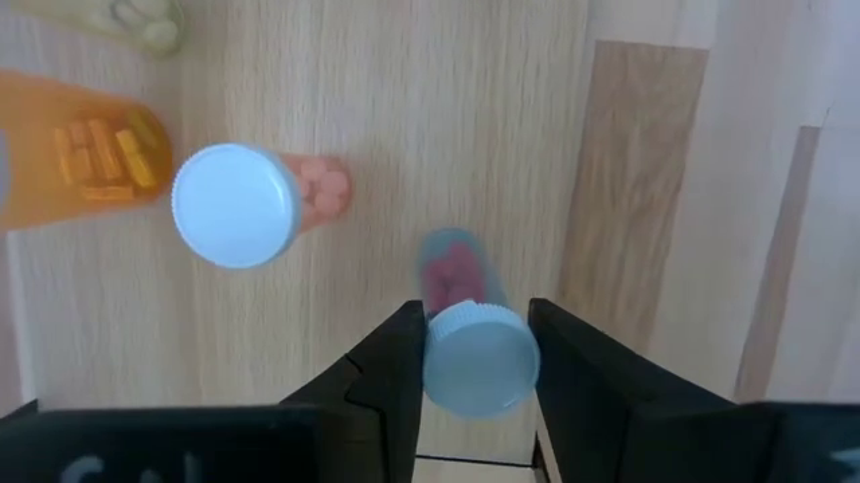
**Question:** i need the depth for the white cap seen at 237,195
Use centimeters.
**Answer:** About 8.9 cm.

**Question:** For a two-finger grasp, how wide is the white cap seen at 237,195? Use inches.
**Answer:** It's about 1.0 in across.

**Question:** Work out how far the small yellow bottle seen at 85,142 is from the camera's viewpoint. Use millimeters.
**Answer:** Estimated at 131 mm.

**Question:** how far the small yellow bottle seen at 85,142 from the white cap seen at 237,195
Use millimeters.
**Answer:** Straight line: 81 mm.

